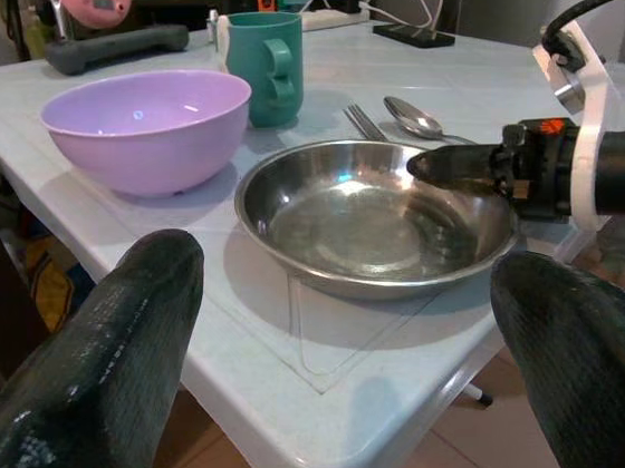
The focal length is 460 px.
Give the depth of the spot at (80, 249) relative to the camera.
Around 306 mm.

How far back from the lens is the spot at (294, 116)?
Around 435 mm.

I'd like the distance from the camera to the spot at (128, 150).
Around 274 mm.

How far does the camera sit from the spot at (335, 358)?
Around 210 mm.

